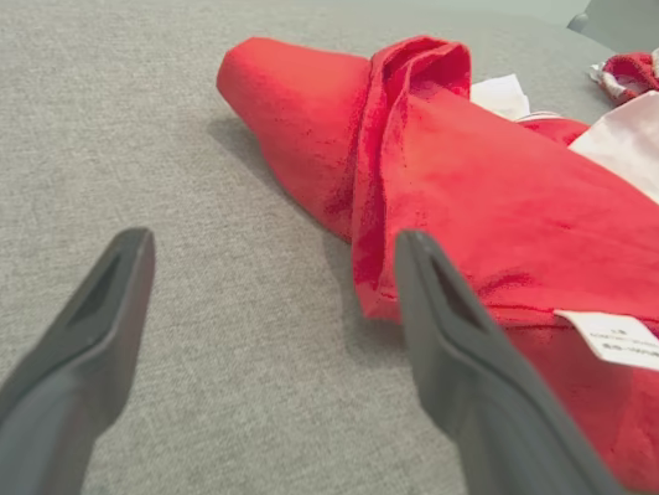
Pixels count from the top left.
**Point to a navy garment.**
I don't see a navy garment.

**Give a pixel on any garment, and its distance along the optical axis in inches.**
(551, 261), 8 in

